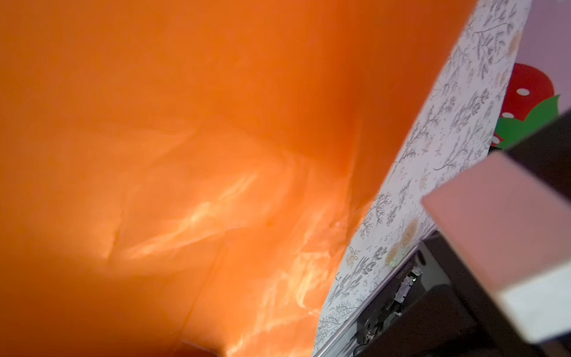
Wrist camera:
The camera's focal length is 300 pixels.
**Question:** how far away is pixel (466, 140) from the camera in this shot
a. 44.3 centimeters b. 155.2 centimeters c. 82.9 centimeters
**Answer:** a

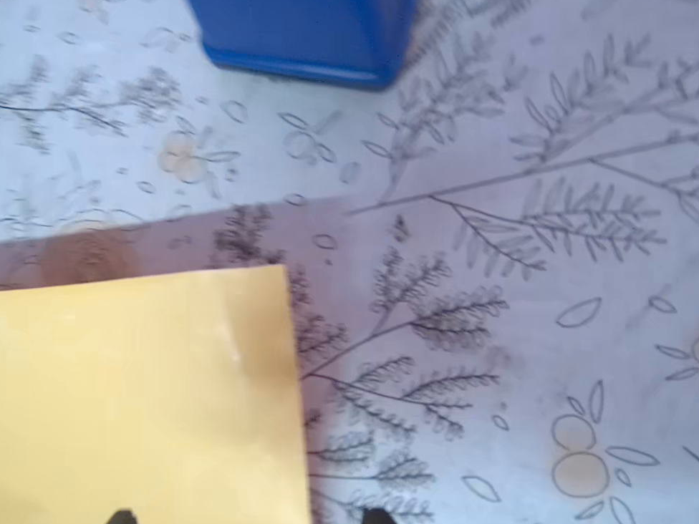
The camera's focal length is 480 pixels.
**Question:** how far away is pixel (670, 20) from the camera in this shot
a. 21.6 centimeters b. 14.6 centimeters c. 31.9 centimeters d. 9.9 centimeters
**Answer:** b

